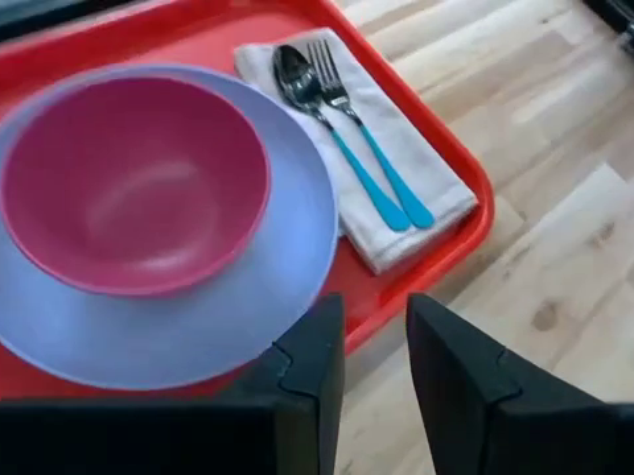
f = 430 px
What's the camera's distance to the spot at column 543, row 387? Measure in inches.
2.3
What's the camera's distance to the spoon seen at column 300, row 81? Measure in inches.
15.7
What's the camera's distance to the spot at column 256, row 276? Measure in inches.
12.8
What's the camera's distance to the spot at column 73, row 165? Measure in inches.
11.1
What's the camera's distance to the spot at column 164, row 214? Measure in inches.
12.6
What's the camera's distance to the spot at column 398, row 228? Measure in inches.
14.2
